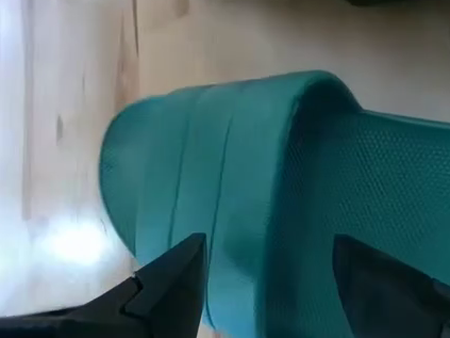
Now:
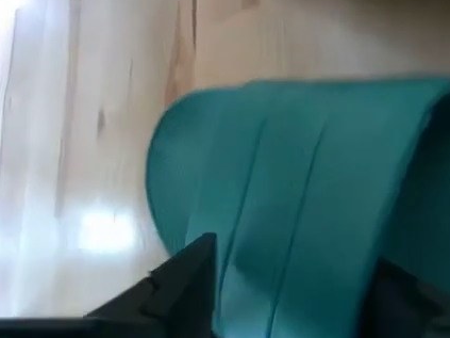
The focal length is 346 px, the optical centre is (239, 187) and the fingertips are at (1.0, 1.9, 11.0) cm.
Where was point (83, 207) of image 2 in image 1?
[48, 211]
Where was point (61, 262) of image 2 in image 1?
[31, 265]
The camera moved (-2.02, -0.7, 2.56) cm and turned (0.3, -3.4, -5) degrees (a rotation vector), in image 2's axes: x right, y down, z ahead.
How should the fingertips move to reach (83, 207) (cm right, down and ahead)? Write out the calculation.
In image 1: (48, 211)
Lens distortion: small
Corrected for the turn = (48, 211) rotated by (-0.3, 3.4, 5) degrees = (73, 197)
Disparity in x = 73 - 83 = -10 px
Pixels from centre = 73 - 239 = -166 px
Depth = (focal length · move right - pixels from centre · move ahead) / disparity = (346 · (-2.02) - (-166) · 2.56) / (-10) = (-698.92 - (-424.96)) / (-10) = -273.96 / (-10) = 27.4 cm
Right of the camera = (x - centre x) · depth / focal length = (83 - 239) · 27.4 / 346 = -12.4 cm
Down from the camera = (y - centre y) · depth / focal length = (207 - 187) · 27.4 / 346 = 1.6 cm
From the fingertips = (right, down, depth) - fingertips = (-12.4, 1.6, 27.4) - (1.0, 1.9, 11.0) = (-13.4, -0.3, 16.4) cm
If I closed now, would that point be between the fingertips? no
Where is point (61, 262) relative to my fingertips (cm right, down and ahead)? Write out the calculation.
In image 1: (31, 265)
Lens distortion: small
Corrected for the turn = (31, 265) rotated by (-0.3, 3.4, 5) degrees = (52, 247)
Disparity in y = 247 - 262 = -15 px
Pixels from centre = 247 - 187 = 60 px
Depth = (focal length · move down - pixels from centre · move ahead) / disparity = (346 · (-0.7) - 60 · 2.56) / (-15) = (-242.2 - 153.6) / (-15) = -395.8 / (-15) = 26.4 cm
Right of the camera = (x - centre x) · depth / focal length = (61 - 239) · 26.4 / 346 = -13.6 cm
Down from the camera = (y - centre y) · depth / focal length = (262 - 187) · 26.4 / 346 = 5.7 cm
From the fingertips = (right, down, depth) - fingertips = (-13.6, 5.7, 26.4) - (1.0, 1.9, 11.0) = (-14.6, 3.8, 15.4) cm
If I closed now, would that point be between the fingertips? no
